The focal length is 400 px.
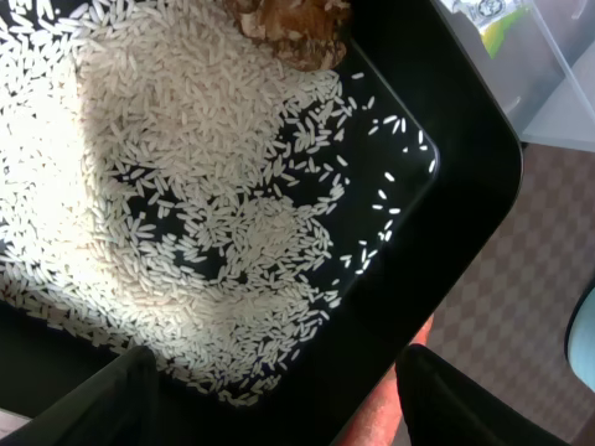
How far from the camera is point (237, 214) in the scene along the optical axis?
169 millimetres

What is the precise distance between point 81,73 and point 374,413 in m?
0.205

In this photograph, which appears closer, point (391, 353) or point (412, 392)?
point (412, 392)

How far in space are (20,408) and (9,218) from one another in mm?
62

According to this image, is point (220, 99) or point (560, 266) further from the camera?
point (560, 266)

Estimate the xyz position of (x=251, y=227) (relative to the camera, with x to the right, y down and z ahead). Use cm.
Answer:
(-2.0, 0.2, 17.4)

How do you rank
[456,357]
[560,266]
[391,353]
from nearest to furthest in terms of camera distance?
1. [391,353]
2. [456,357]
3. [560,266]

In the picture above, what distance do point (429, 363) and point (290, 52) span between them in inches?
4.43

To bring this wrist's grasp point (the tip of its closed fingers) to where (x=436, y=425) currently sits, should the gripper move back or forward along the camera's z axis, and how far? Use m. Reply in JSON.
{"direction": "back", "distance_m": 0.018}

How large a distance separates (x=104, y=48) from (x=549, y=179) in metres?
0.249

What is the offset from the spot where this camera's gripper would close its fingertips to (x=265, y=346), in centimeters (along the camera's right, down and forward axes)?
(-1.0, 2.6, 10.0)

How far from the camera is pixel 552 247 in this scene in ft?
0.886

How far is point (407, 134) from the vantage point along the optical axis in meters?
0.197

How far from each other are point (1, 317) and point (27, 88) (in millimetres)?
80

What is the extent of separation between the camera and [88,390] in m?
0.067

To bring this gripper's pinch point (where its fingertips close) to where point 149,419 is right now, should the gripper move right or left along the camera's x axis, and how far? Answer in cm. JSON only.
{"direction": "left", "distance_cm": 2.8}

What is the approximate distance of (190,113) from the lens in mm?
150

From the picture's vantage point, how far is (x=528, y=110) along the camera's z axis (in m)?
0.223

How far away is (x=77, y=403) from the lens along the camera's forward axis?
6.3cm

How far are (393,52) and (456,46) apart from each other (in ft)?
0.089

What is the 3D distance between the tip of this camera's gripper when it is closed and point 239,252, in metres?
0.085

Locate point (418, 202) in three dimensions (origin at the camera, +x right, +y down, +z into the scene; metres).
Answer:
(0.062, -0.010, 0.210)

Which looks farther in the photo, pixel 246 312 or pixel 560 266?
pixel 560 266

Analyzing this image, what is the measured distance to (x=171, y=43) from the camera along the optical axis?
140 millimetres

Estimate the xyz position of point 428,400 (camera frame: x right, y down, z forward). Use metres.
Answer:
(0.026, 0.035, 0.080)

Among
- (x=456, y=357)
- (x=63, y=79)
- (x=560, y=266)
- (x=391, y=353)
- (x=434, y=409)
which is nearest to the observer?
(x=434, y=409)

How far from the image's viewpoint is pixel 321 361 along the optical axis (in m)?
0.199
